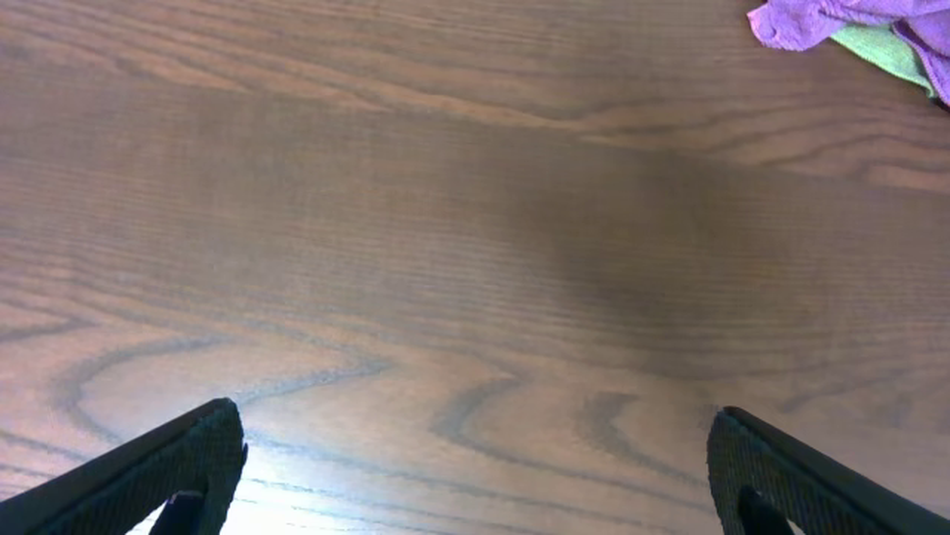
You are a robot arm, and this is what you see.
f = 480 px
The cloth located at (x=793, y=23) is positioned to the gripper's right.
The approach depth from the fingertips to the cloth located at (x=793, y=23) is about 35.5 cm.
